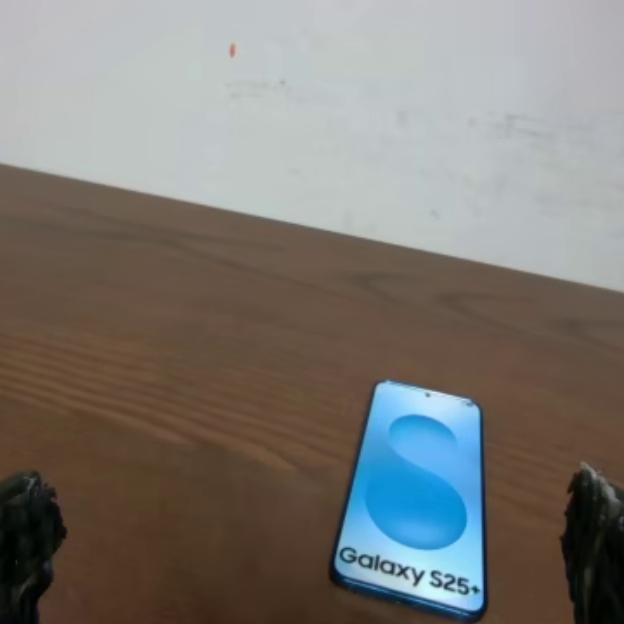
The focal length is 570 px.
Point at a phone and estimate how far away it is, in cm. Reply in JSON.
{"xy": [411, 534], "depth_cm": 28.4}
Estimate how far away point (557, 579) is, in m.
0.28
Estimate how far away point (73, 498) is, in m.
0.28
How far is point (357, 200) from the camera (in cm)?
60.4
